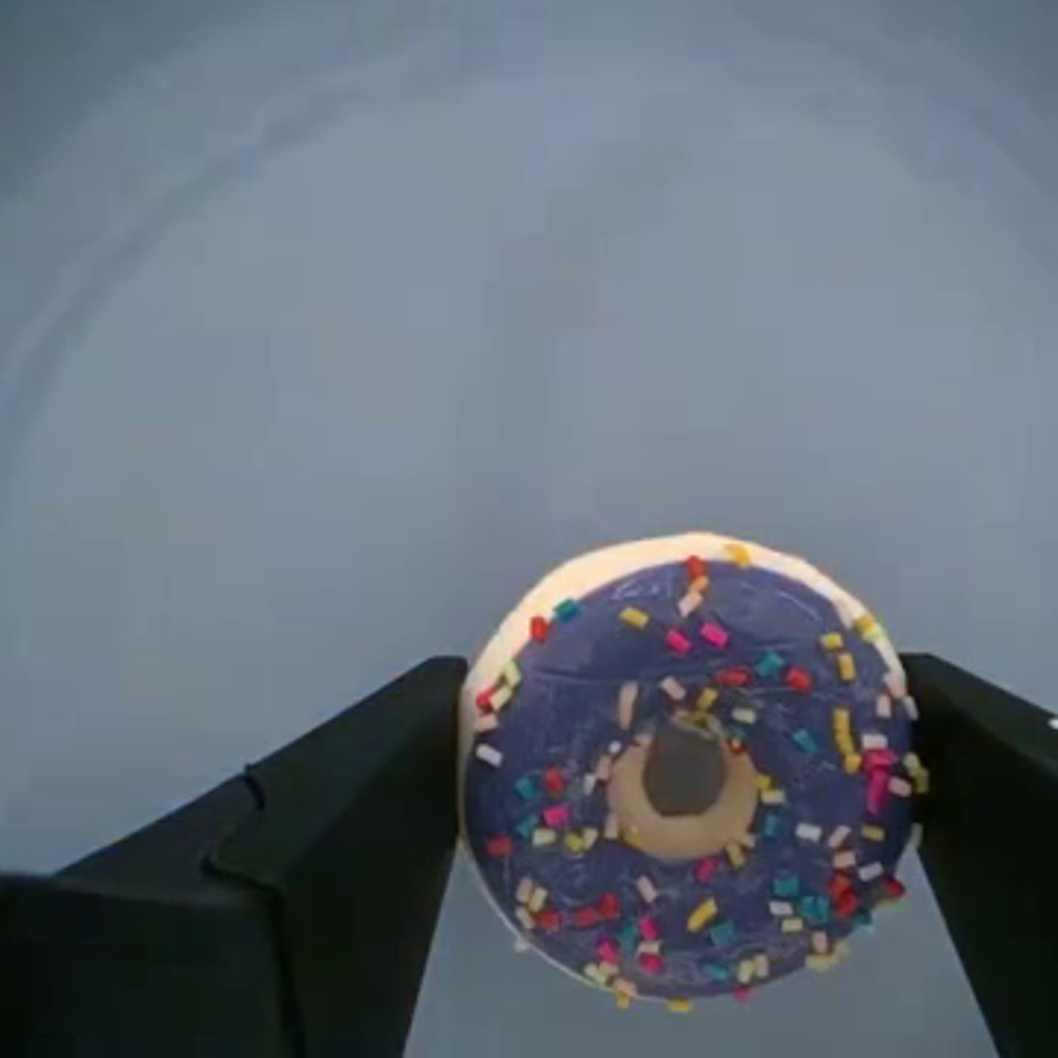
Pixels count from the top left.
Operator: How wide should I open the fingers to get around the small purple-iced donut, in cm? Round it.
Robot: 4
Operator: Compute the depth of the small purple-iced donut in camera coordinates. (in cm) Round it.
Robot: 9
